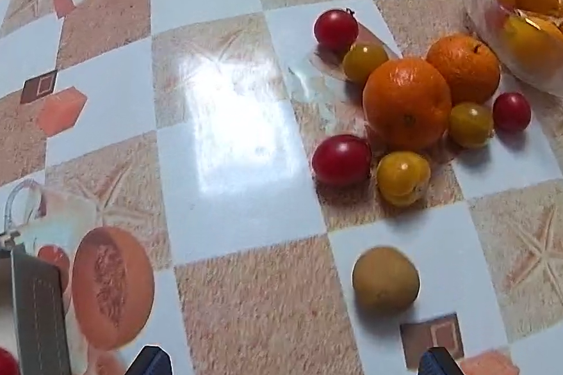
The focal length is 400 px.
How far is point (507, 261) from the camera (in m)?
0.156
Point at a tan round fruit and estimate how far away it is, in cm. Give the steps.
Location: (384, 278)
Edges: (352, 279), (419, 279)
Span in the image = 419 - 352 = 67 px
True span ~ 2.4 cm
Distance = focal length * true span / span in the image = 400 * 2.4 / 67 = 14.3 cm
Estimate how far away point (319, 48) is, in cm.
18.5
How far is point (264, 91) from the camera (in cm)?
17.8
